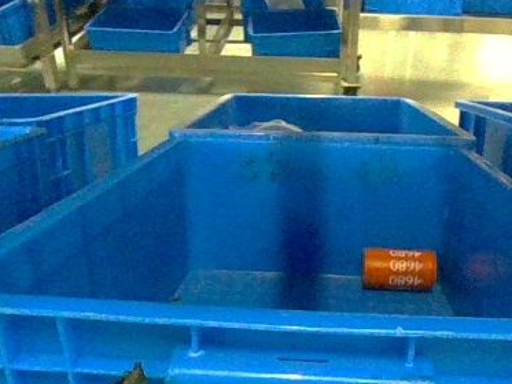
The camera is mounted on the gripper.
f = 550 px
Query: is the orange cap @ [389, 269] over 9.9 cm wide
Return JSON.
Result: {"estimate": false}
Query: How much length does the orange cap @ [389, 269] have in centimeters? Return JSON.
Result: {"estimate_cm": 7.9}
